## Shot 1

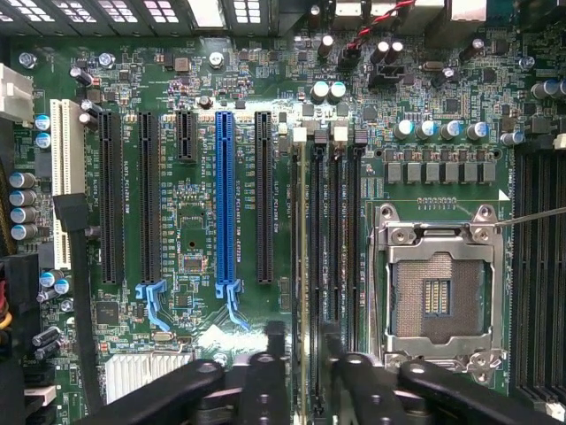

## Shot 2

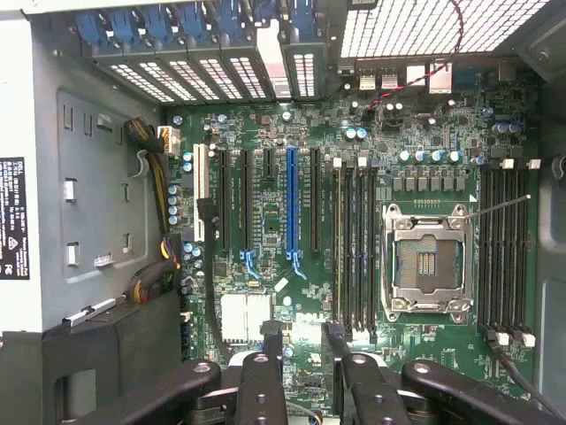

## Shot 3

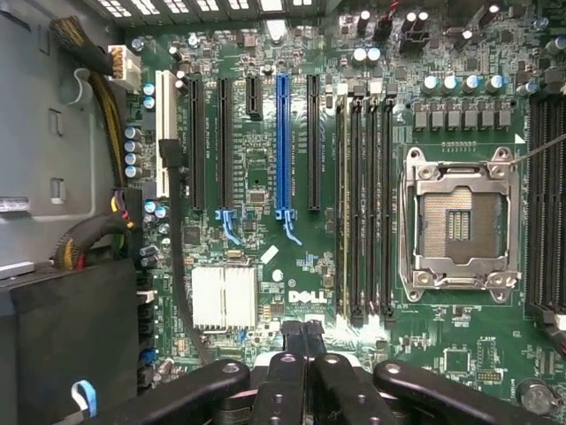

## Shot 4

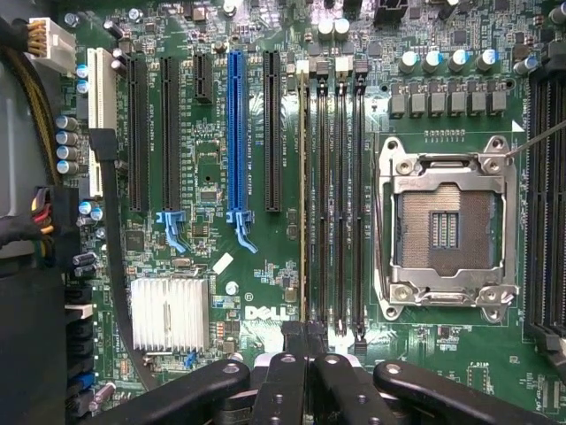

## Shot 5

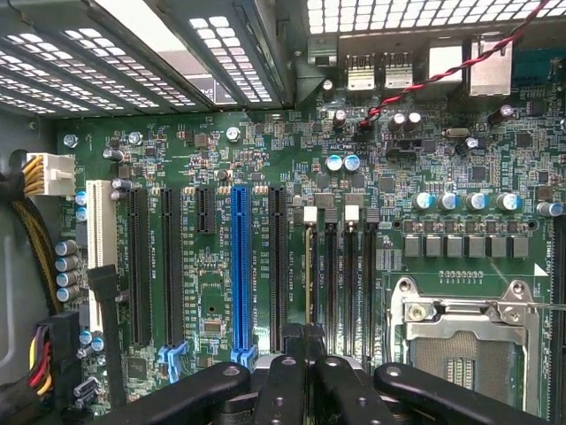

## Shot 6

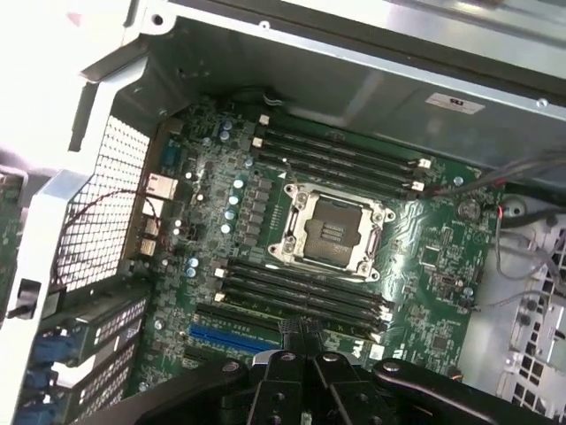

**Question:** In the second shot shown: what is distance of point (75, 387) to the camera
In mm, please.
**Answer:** 197

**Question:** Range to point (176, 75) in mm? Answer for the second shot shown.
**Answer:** 245

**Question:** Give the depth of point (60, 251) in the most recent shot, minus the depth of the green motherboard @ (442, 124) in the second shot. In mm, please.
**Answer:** -104

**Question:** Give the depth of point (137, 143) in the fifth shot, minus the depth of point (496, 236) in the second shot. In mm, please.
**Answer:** -88

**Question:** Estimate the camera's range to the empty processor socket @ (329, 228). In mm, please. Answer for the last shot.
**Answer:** 311

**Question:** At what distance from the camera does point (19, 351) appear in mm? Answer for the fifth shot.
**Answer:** 192

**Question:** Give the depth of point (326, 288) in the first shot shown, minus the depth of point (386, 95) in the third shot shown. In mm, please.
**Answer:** -39

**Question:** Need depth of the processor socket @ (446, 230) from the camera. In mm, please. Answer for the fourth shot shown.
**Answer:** 191

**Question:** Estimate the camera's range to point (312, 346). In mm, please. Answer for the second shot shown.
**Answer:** 313

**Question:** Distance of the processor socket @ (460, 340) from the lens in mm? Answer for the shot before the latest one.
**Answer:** 178

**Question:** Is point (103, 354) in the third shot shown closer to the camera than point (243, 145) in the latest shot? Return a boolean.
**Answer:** True

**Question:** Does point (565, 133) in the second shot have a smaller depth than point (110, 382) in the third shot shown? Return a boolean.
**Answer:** False

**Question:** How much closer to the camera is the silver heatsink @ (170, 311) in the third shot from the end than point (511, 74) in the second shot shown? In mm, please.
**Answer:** 65

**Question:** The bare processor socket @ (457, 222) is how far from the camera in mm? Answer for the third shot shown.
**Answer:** 228

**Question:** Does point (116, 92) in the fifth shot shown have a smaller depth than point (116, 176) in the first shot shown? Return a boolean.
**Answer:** True

